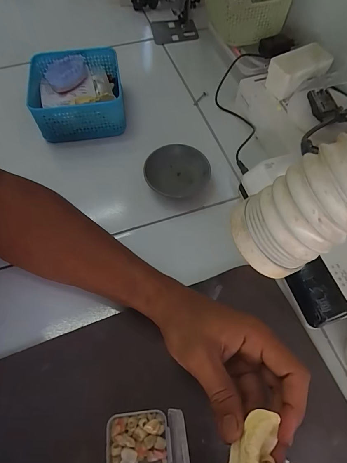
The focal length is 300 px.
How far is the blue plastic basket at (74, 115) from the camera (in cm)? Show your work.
Opposite edges: (26, 97), (123, 97)
Real size: about 15.2 cm
Apparent size = 123 - 26 = 97 px
Distance = focal length * real size / apparent size = 300 * 15.2 / 97 = 47.0 cm
